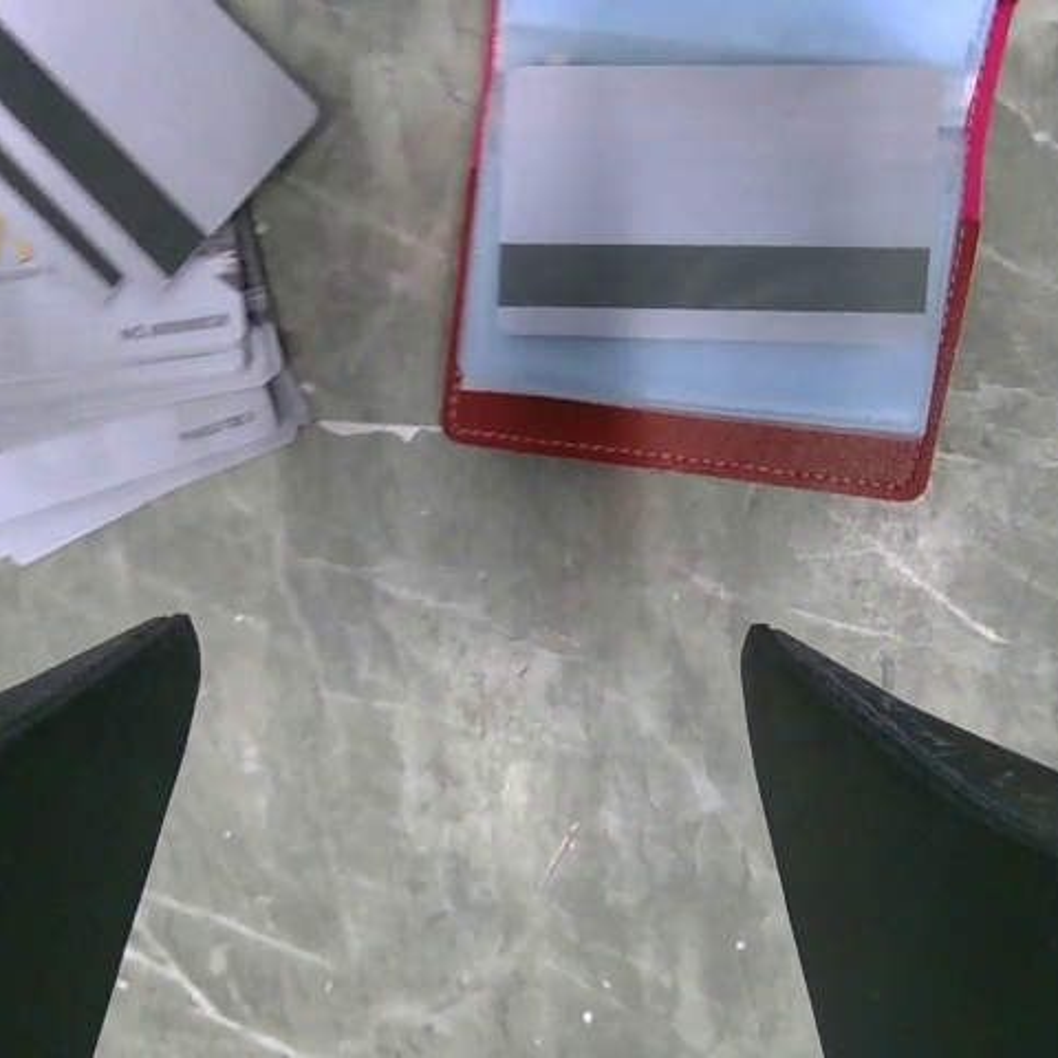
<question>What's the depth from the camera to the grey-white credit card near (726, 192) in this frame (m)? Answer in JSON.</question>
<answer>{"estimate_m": 0.19}</answer>
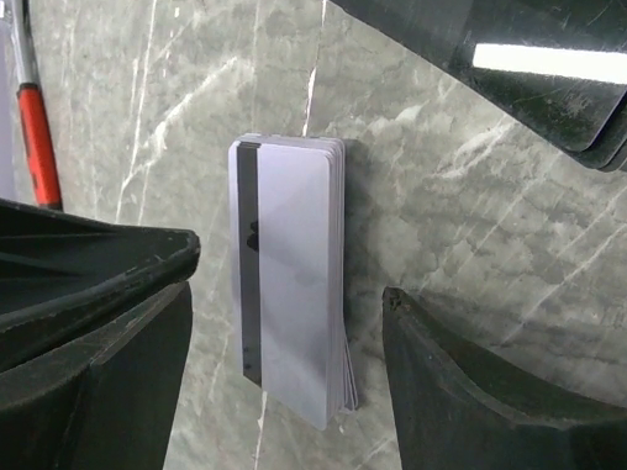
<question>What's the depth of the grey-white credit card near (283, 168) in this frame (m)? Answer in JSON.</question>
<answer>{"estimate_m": 0.16}</answer>
